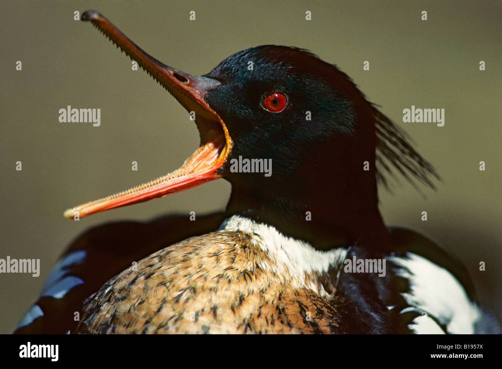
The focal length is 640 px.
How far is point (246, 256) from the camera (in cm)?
23.5
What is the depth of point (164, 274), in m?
0.224
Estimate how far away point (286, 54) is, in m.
0.235
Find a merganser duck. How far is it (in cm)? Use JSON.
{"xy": [265, 217], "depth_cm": 24.8}
